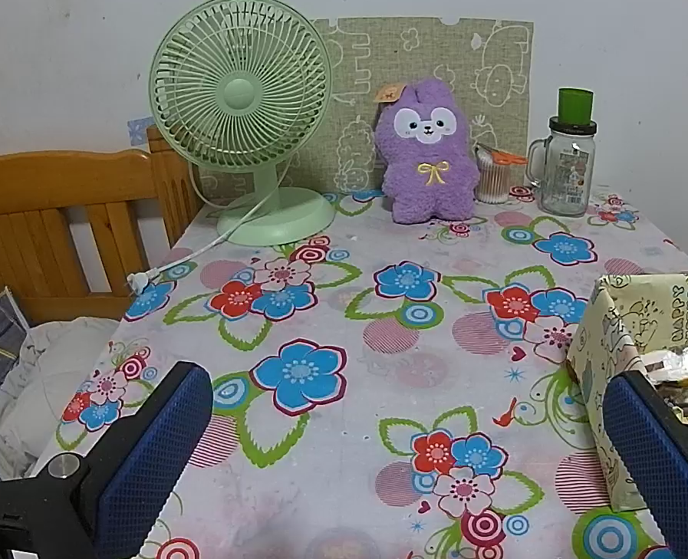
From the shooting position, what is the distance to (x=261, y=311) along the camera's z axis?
0.497m

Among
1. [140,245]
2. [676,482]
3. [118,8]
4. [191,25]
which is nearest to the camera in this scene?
[676,482]

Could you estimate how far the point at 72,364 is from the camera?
55.3cm

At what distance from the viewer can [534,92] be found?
68.6 centimetres

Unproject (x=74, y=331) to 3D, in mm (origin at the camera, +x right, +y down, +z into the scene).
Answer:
(-396, 84, 611)

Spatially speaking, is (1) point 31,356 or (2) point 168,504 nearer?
(2) point 168,504

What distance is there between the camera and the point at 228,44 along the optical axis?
0.464 meters

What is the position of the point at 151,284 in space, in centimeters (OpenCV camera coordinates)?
(-24.0, 1.0, 55.5)

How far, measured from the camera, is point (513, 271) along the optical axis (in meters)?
0.525

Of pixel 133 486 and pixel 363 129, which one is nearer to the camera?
pixel 133 486

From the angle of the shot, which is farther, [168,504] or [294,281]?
[294,281]

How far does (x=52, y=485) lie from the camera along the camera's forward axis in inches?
2.61

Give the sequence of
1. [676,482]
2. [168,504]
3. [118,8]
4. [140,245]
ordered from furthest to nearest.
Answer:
1. [140,245]
2. [118,8]
3. [168,504]
4. [676,482]

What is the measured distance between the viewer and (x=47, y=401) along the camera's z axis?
49.4 centimetres

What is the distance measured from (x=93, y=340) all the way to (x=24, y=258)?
16.16 inches

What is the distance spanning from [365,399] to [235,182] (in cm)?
51.8

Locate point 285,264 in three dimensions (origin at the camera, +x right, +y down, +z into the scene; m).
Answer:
(-0.072, -0.018, 0.582)

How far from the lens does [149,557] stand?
0.841 feet

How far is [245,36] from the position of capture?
463 mm

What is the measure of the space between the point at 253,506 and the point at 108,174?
25.33 inches

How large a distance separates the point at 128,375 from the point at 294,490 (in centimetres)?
20.5

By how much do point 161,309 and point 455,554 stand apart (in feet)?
1.289

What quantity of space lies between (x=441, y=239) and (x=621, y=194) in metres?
0.438
